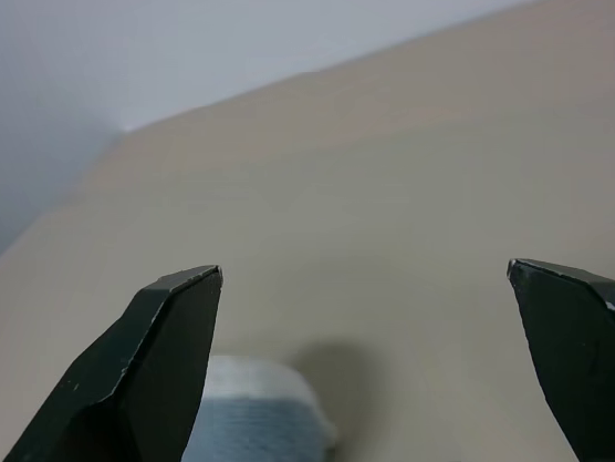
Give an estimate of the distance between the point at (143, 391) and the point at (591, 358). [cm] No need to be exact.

7 centimeters

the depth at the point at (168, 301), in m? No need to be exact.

0.08 meters

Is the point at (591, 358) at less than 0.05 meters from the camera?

No

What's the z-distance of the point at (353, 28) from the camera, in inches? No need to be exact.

20 inches

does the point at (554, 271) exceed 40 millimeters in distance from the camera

Yes

